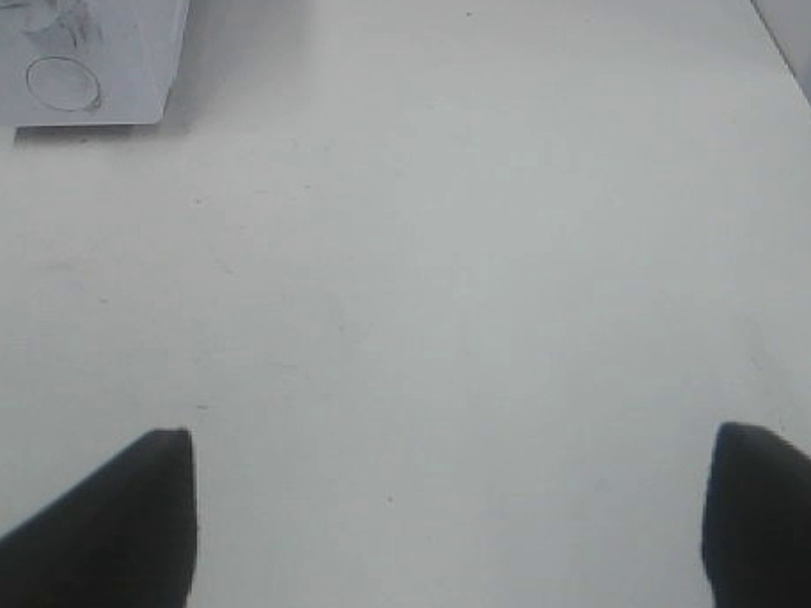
How far forward must the end effector still travel before its fingertips draw even with the round button at (x=59, y=82)? No need to be exact. Answer in a sentence. -> Along the gripper's pointing direction, the round button at (x=59, y=82) lies ahead of the fingertips by 38 centimeters.
Left or right of the claw is the round button at (x=59, y=82)? Answer in a sentence. -> With respect to the fingers, the round button at (x=59, y=82) is located on the left.
